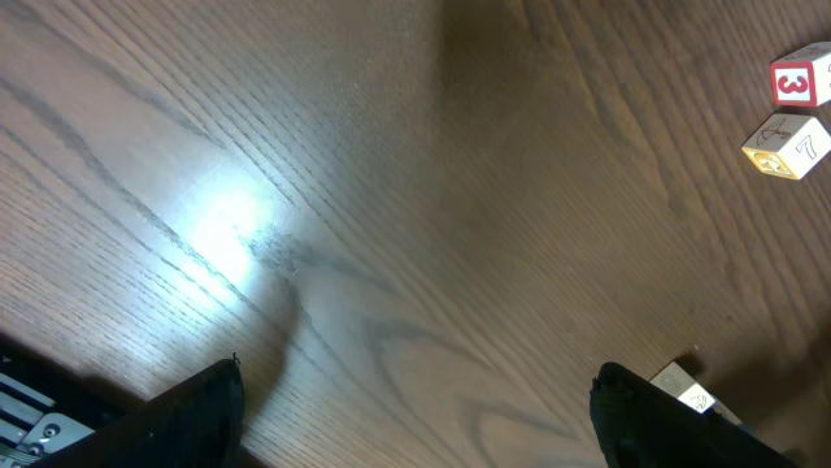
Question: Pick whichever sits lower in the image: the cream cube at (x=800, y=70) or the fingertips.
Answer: The fingertips.

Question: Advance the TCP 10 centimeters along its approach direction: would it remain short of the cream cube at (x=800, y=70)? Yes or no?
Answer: Yes.

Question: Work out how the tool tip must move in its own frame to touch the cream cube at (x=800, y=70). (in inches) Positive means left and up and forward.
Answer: [-9.5, 1.9, 8.4]

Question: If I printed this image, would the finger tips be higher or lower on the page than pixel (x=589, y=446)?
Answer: Higher.

